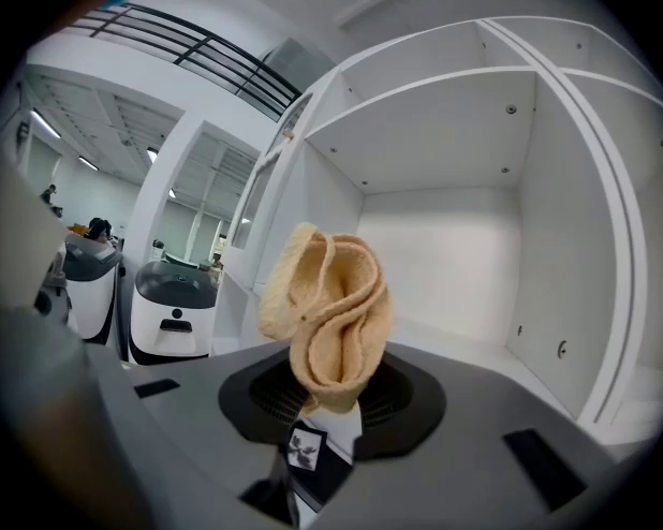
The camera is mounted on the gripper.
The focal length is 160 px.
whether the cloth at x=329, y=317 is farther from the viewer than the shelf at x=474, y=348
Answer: nope
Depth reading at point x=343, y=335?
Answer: It's about 8.0 centimetres away.
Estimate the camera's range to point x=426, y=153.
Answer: Estimated at 23.4 centimetres.
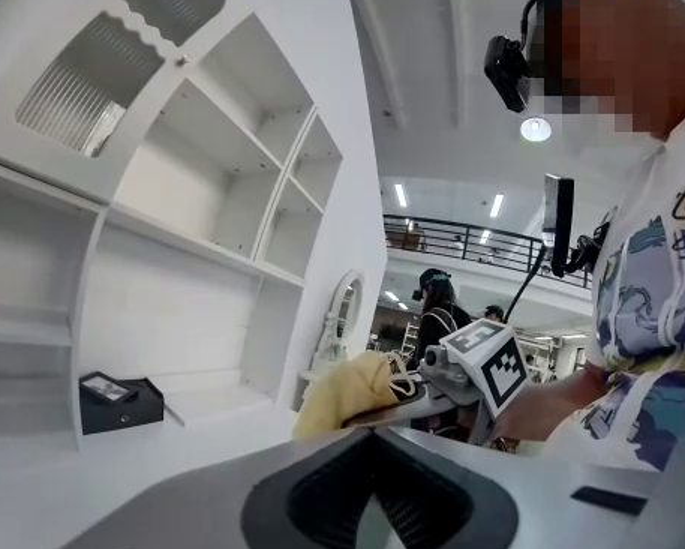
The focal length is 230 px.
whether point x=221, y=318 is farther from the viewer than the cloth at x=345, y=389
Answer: yep
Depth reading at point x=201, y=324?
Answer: It's about 77.9 centimetres away.
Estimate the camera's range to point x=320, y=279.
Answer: Estimated at 149.9 centimetres.
